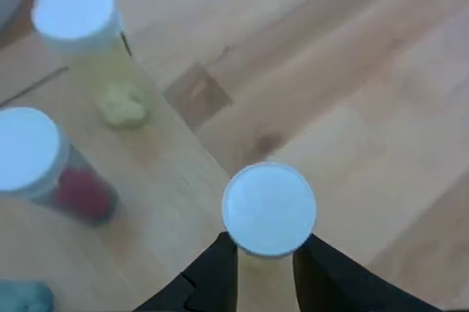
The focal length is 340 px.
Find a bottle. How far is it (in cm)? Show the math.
Location: (26, 163)
Endpoints: (33, 201), (58, 126)
Apparent size = √((58 − 33)² + (201 − 126)²) = 79 px
Real size ≈ 2.4 cm
Depth = focal length × real size / apparent size = 340 × 2.4 / 79 = 10.3 cm
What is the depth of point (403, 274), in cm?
19.5
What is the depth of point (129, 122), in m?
0.16
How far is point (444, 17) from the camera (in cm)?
25.2
